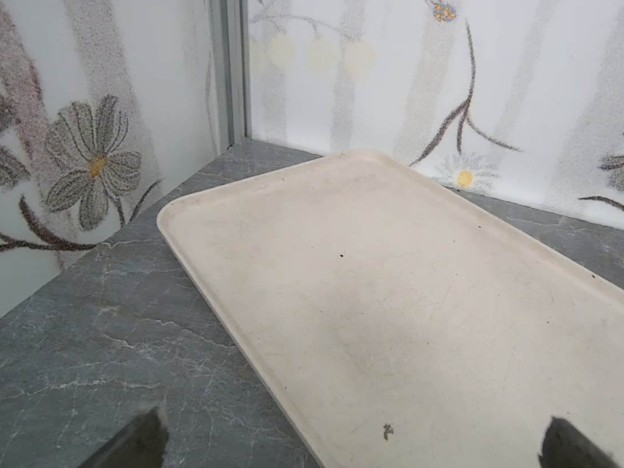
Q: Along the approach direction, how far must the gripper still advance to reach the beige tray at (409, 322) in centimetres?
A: About 15.3 centimetres
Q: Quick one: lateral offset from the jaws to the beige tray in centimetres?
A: 4.5 centimetres to the right
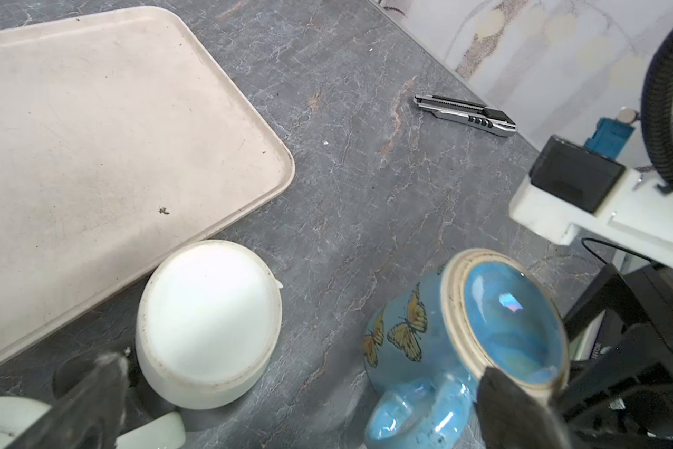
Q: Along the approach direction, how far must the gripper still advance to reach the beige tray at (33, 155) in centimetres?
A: About 20.7 centimetres
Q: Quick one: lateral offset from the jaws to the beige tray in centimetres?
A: 21.5 centimetres to the left
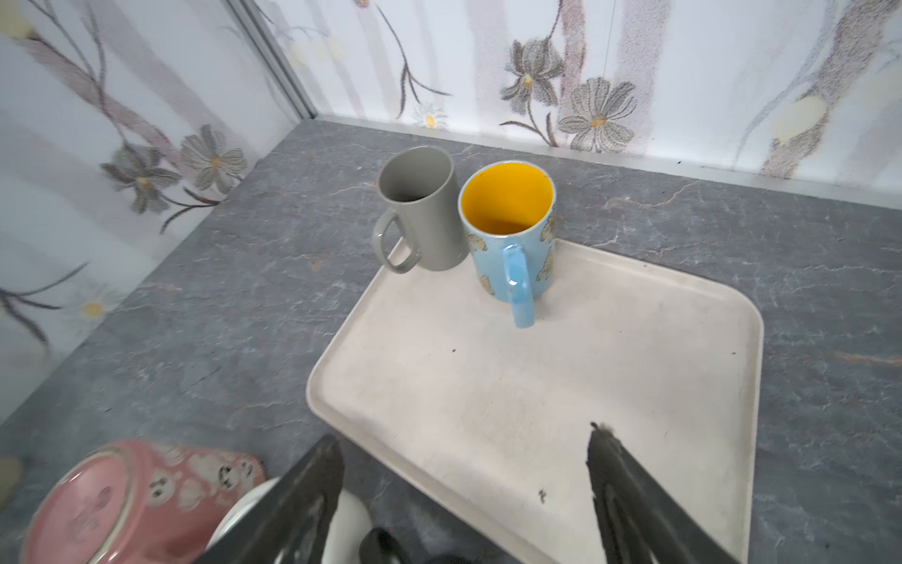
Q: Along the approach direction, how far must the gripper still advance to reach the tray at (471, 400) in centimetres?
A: About 15.8 centimetres
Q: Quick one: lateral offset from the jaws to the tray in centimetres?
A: 1.1 centimetres to the right
